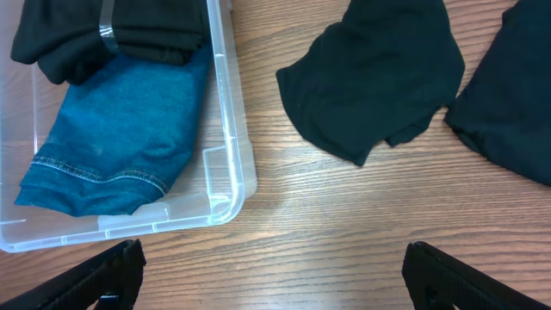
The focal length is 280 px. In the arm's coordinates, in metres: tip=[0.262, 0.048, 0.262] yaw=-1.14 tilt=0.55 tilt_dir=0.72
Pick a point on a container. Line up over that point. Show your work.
Container: at (26, 232)
Going straight down, the gripper lands at: (310, 201)
Gap right in the picture: about -0.302 m
Gap up in the picture: about -0.031 m
Picture right, in the arm's axes = (cos(yaw), sin(yaw)) = (cos(-1.14), sin(-1.14)) = (0.418, -0.909)
Picture up, in the arm's axes = (-sin(yaw), cos(yaw)) = (0.909, 0.418)
Move = gap right * picture right + gap up * picture up = -0.302 * (0.418, -0.909) + (-0.031) * (0.909, 0.418) = (-0.154, 0.262) m
Goal = tip + move = (0.262, 0.048) + (-0.154, 0.262) = (0.108, 0.310) m
Length of the move = sqrt((-0.154)^2 + 0.262^2) = 0.304 m
Lined up to begin with (within 0.02 m)? 0.304 >= 0.02, so no
